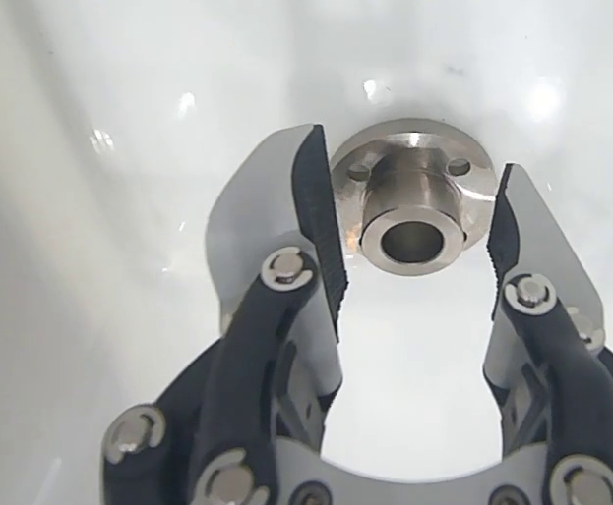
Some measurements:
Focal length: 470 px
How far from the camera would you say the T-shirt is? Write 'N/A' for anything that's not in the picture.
N/A
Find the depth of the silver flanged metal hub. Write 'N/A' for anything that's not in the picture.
About 124 mm
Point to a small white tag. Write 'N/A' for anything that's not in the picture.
N/A
